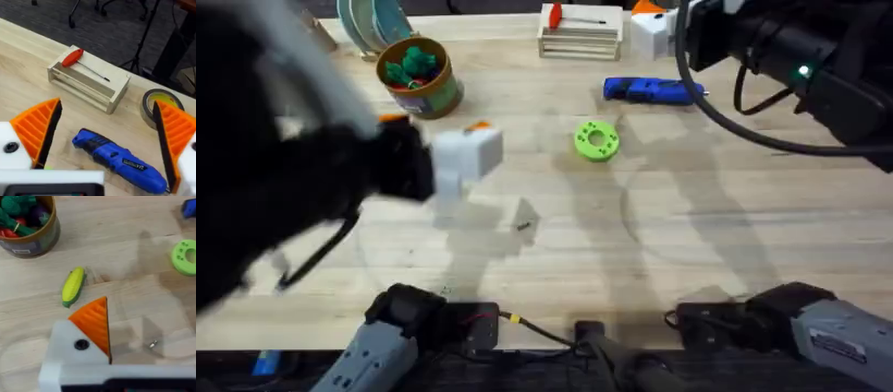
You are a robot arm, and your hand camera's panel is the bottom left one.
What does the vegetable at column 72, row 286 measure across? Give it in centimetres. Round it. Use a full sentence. The width of the vegetable at column 72, row 286 is 4 cm.
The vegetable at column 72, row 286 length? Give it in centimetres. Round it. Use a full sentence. Measured along its longest side, the vegetable at column 72, row 286 is about 9 cm.
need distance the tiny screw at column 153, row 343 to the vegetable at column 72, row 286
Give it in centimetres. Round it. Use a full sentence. The tiny screw at column 153, row 343 and the vegetable at column 72, row 286 sit about 21 cm from each other.
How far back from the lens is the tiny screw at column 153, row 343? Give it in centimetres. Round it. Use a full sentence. The depth of the tiny screw at column 153, row 343 is 43 cm.
